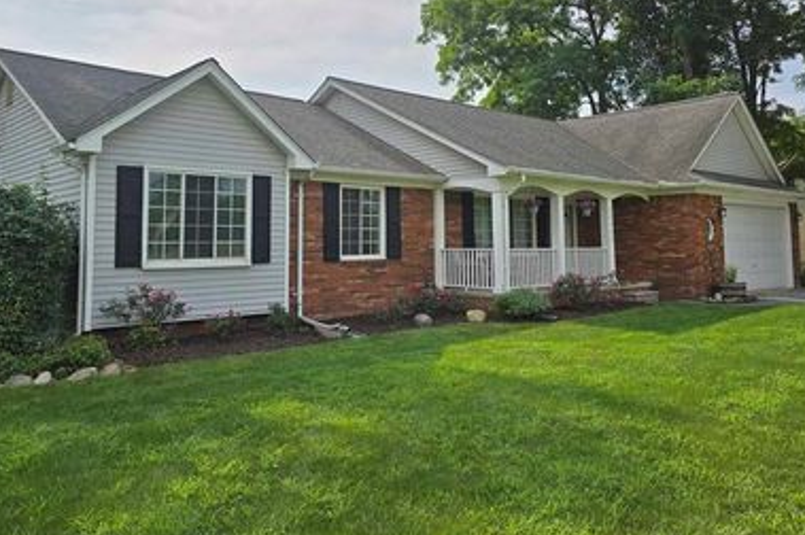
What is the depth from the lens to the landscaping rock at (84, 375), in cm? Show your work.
Opposite edges: (67, 379), (98, 370)
True span across the view ≈ 37.1 cm
Span in the image = √((98 - 67)² + (379 - 370)²) = 32 px
Focal length ≈ 650 px
Distance from the camera = focal length · true span / span in the image = 650 · 37.1 / 32 = 753.6 cm
